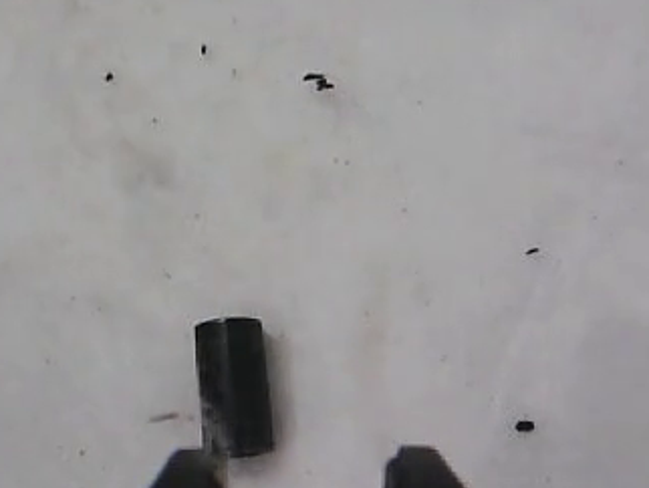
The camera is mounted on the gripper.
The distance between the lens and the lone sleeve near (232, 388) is 24.7 cm.
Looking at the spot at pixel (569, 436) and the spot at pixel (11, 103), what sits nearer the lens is the spot at pixel (569, 436).
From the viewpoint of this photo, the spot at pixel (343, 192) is 27.0 cm away.
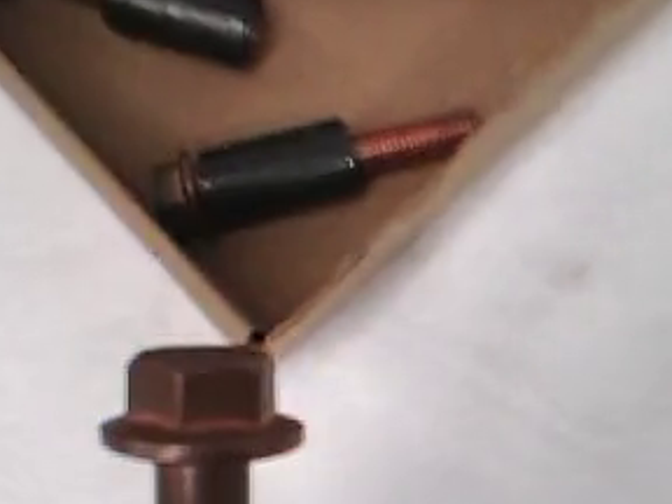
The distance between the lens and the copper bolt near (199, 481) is 10.5 cm.
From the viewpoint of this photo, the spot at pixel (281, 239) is 32.2 cm away.
